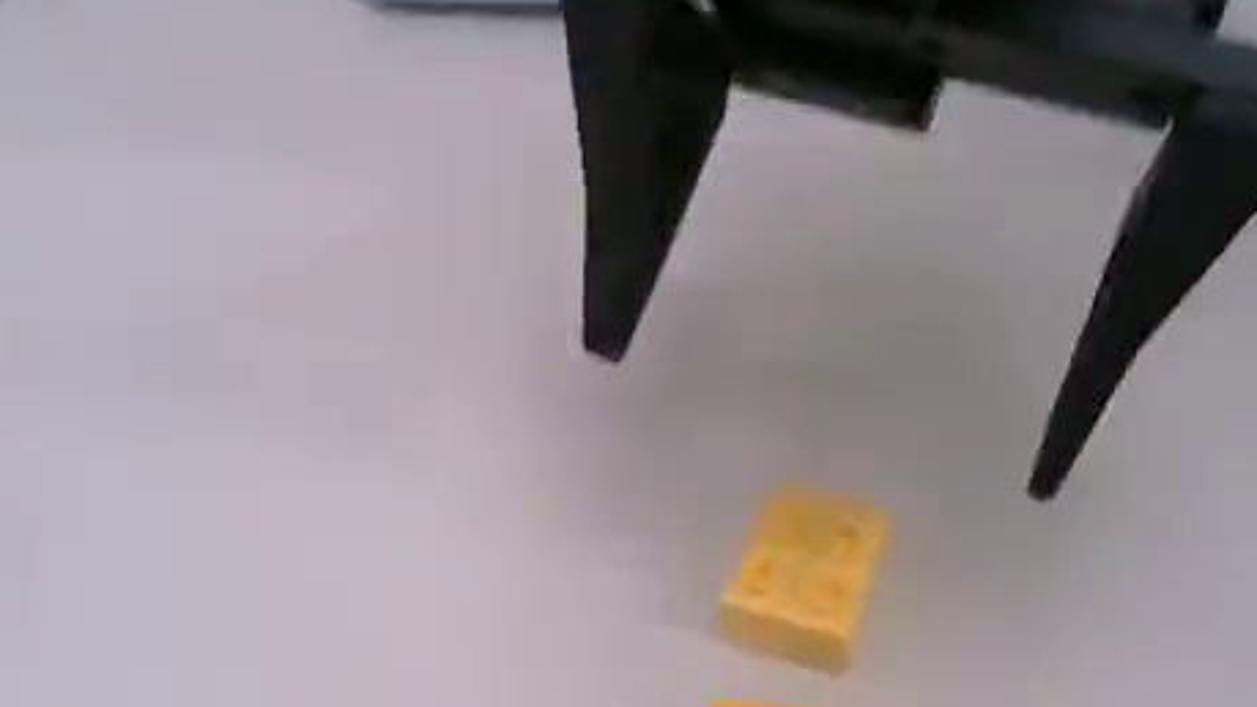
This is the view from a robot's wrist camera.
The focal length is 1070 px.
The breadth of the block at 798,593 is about 0.031 metres.
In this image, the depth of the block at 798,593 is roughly 0.256 metres.
